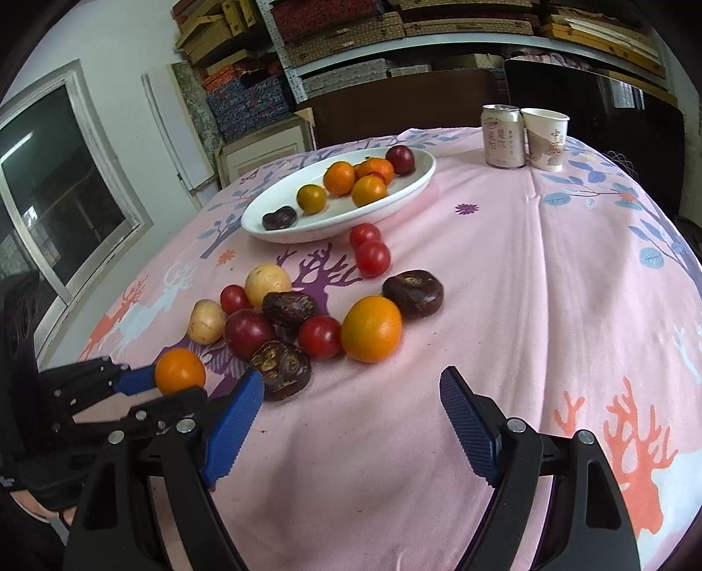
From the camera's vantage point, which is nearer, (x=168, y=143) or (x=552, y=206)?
(x=552, y=206)

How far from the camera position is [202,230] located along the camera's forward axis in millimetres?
441

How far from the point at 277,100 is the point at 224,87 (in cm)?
37.9

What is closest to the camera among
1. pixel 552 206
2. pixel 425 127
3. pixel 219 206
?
pixel 552 206

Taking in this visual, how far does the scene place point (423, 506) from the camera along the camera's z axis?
3.85 inches

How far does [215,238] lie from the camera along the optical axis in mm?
394

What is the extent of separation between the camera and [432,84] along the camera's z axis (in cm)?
78.5

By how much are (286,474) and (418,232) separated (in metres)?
0.226

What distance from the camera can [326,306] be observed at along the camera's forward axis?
212mm

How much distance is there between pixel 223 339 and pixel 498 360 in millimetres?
218

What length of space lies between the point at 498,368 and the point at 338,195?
285mm

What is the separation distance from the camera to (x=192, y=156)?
46.07 inches

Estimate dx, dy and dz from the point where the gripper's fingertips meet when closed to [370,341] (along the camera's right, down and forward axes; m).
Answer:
(0.008, -0.013, 0.022)

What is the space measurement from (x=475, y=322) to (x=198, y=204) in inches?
62.35

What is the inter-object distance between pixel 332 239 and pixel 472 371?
0.643 ft

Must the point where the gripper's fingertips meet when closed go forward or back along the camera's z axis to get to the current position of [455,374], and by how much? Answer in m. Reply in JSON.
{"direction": "back", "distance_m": 0.026}

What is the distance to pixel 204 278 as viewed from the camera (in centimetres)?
31.1

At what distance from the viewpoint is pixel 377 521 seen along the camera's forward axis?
0.098 m

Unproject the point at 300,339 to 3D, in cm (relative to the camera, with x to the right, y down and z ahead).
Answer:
(-3.4, 2.6, 16.9)

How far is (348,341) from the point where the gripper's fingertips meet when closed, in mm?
31

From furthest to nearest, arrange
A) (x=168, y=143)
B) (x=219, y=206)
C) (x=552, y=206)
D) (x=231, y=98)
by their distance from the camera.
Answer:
(x=231, y=98) → (x=168, y=143) → (x=219, y=206) → (x=552, y=206)

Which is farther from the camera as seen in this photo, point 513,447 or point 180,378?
point 180,378

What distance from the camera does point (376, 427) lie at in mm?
137

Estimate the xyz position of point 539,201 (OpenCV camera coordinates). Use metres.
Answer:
(0.203, -0.106, 0.230)

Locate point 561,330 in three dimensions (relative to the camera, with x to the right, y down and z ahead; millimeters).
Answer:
(132, 20, 133)

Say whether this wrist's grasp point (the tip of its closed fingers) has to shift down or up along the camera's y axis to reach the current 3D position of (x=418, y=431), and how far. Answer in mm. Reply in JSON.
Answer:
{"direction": "down", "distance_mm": 33}

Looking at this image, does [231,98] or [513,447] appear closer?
[513,447]
